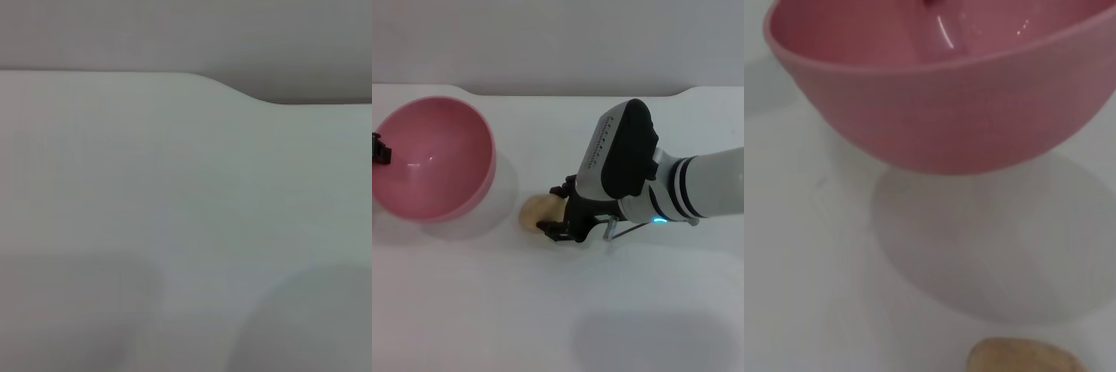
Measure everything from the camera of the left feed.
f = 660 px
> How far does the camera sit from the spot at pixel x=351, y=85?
45.0cm
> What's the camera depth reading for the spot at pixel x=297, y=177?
39.9cm
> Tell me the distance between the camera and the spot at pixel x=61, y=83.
40.6cm
